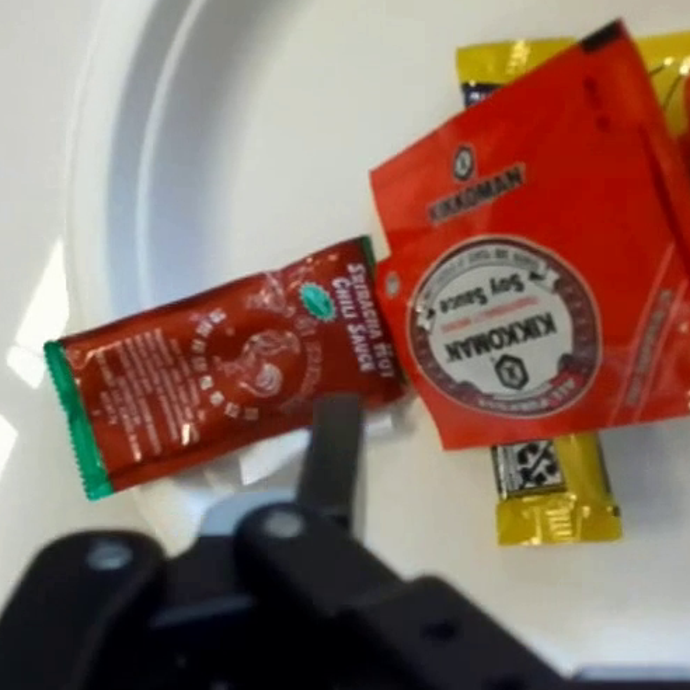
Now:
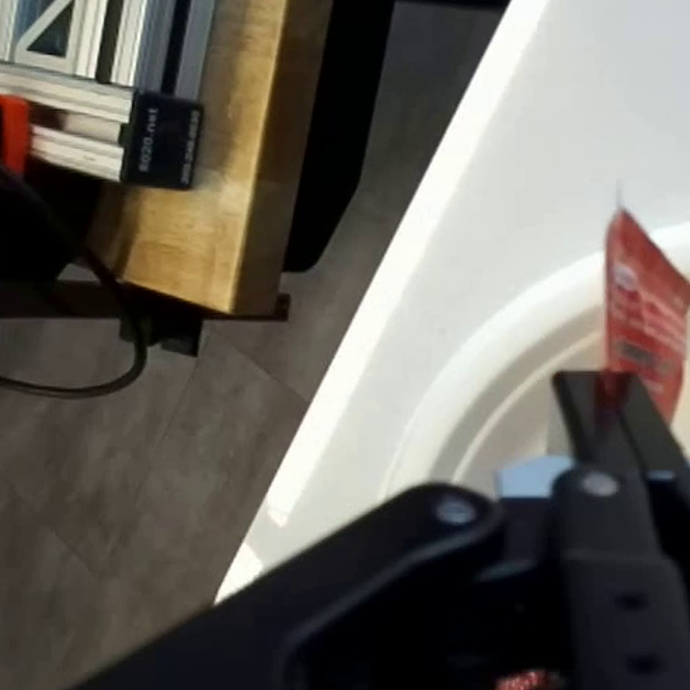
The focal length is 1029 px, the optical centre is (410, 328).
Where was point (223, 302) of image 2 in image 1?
out of view
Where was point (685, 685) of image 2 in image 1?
on the gripper
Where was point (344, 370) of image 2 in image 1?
out of view
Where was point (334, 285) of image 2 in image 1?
hidden
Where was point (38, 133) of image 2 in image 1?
out of view
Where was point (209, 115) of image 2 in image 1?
out of view
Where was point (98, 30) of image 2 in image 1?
out of view
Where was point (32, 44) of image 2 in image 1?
out of view
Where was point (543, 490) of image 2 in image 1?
on the gripper
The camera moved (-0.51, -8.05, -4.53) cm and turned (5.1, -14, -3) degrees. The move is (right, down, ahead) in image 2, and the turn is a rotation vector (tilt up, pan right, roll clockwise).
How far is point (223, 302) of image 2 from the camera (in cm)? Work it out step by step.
Same point in image 1: out of view, so can't triangulate
Depth by eye ≈ 43.5 cm
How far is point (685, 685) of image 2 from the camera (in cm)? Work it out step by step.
Same point in image 1: it moves with the camera, so can't triangulate
Depth by eye ≈ 8.5 cm
